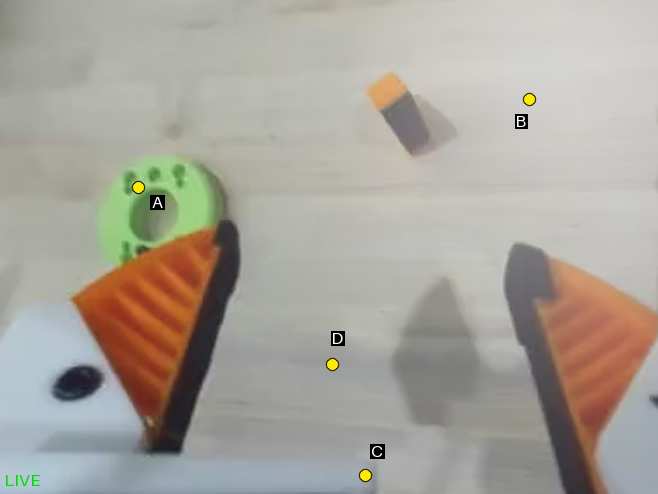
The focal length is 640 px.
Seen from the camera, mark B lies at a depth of 15.4 inches.
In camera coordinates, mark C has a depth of 4.7 inches.
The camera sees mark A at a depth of 17.6 inches.
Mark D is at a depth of 15.9 inches.
